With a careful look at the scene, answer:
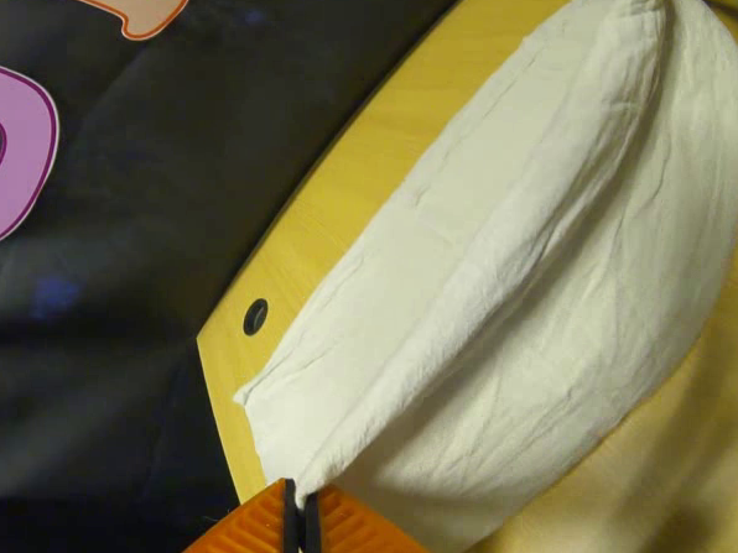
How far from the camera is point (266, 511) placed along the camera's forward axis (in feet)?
0.333

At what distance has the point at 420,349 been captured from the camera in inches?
5.08

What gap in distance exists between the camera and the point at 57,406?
0.437 m

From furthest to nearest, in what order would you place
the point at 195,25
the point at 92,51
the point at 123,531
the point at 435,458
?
the point at 123,531 > the point at 195,25 > the point at 92,51 > the point at 435,458

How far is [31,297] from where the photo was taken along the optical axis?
0.394 m

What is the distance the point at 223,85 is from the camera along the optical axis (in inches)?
17.71

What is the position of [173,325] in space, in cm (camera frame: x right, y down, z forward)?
(-30.2, 8.4, 55.9)

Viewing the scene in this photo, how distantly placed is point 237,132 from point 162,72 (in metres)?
0.144

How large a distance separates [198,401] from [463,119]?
62.4 cm

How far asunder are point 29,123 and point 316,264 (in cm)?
41.8

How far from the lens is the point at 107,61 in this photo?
342 millimetres

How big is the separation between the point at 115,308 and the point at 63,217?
175 millimetres

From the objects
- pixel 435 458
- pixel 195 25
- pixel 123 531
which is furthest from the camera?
pixel 123 531

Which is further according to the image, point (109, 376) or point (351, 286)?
point (109, 376)

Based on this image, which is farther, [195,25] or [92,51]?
[195,25]

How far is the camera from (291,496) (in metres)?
0.114

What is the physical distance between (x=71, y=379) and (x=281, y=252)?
0.392 m

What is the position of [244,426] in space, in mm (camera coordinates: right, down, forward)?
(-139, 194, 407)

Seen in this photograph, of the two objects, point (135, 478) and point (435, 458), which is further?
point (135, 478)

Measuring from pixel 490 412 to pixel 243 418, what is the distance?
1.154ft

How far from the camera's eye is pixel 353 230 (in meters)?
0.447

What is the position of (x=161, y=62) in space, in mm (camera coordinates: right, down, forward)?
(-244, -322, 387)

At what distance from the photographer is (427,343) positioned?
129mm
